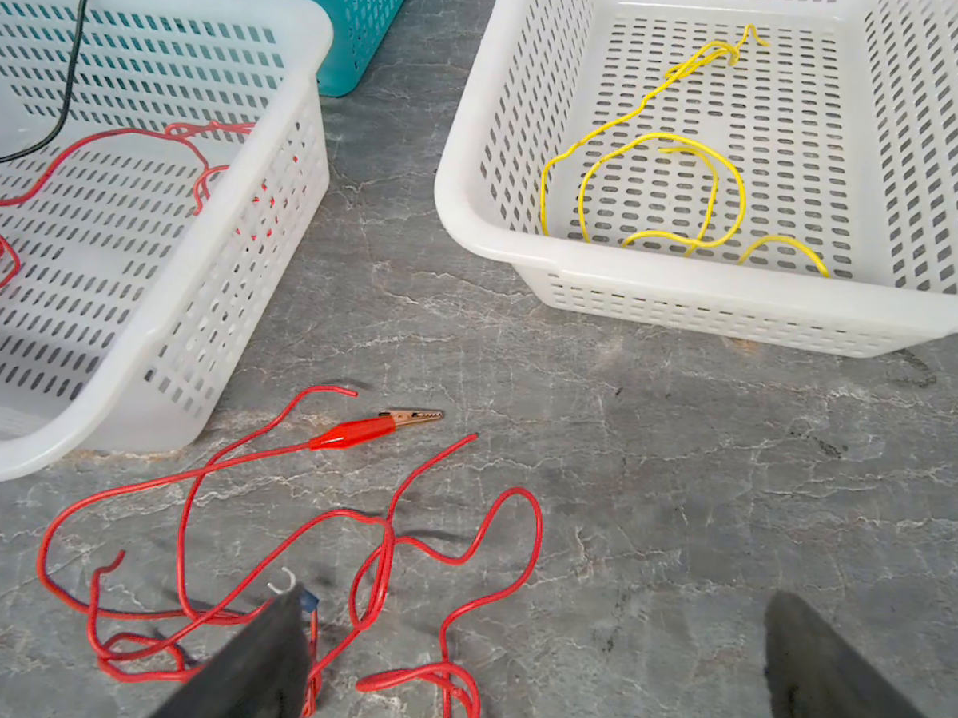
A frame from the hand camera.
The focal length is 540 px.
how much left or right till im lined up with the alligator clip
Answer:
left: 8.7 cm
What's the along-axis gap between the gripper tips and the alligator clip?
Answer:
roughly 16.6 cm
